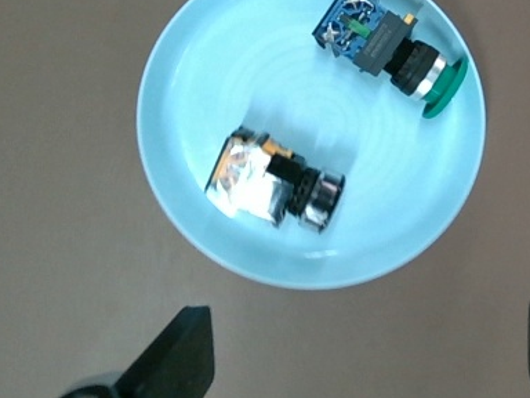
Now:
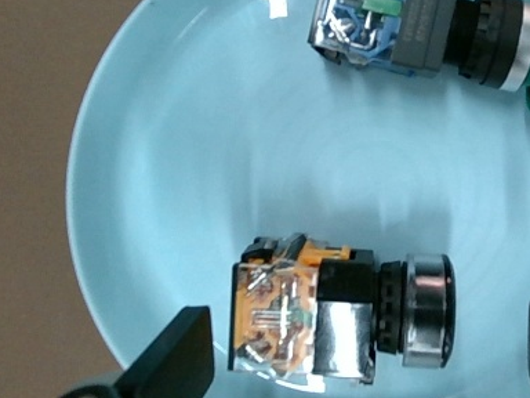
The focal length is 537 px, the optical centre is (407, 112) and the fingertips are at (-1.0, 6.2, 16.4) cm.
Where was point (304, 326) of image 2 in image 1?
[252, 183]
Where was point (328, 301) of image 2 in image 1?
[271, 175]
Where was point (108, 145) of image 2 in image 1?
[176, 44]
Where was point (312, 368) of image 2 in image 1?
[249, 207]
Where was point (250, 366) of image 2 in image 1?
[215, 194]
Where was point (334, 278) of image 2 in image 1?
[278, 165]
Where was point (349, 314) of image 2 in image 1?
[279, 186]
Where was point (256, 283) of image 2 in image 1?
[235, 151]
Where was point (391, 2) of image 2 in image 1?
[365, 29]
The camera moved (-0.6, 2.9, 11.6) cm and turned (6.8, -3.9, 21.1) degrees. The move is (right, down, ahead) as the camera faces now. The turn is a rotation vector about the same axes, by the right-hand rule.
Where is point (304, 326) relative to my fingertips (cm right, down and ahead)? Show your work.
In image 1: (252, 183)
Lens distortion: small
Corrected for the turn = (252, 183) rotated by (-6.8, 3.9, -21.1) degrees = (334, 292)
Shift in y = 292 - 326 = -34 px
Pixels from centre = 292 - 112 = 180 px
Depth = (focal length * move down - pixels from centre * move ahead) / shift = (537 * 2.9 - 180 * 11.6) / (-34) = (1557.3 - 2088) / (-34) = -530.7 / (-34) = 15.6 cm
Right of the camera = (x - centre x) * depth / focal length = (304 - 407) * 15.6 / 537 = -3.0 cm
Down from the camera = (y - centre y) * depth / focal length = (326 - 112) * 15.6 / 537 = 6.2 cm
From the fingertips = (right, down, depth) - fingertips = (-3.0, 6.2, 15.6) - (-1.0, 6.2, 16.4) = (-2.0, 0.0, -0.8) cm
Between the fingers? yes
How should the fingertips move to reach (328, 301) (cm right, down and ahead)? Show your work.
In image 1: (271, 175)
Lens distortion: small
Corrected for the turn = (271, 175) rotated by (-6.8, 3.9, -21.1) degrees = (349, 277)
Shift in y = 277 - 301 = -24 px
Pixels from centre = 277 - 112 = 165 px
Depth = (focal length * move down - pixels from centre * move ahead) / shift = (537 * 2.9 - 165 * 11.6) / (-24) = (1557.3 - 1914) / (-24) = -356.7 / (-24) = 14.9 cm
Right of the camera = (x - centre x) * depth / focal length = (328 - 407) * 14.9 / 537 = -2.2 cm
Down from the camera = (y - centre y) * depth / focal length = (301 - 112) * 14.9 / 537 = 5.2 cm
From the fingertips = (right, down, depth) - fingertips = (-2.2, 5.2, 14.9) - (-1.0, 6.2, 16.4) = (-1.2, -1.0, -1.5) cm
Between the fingers? maybe
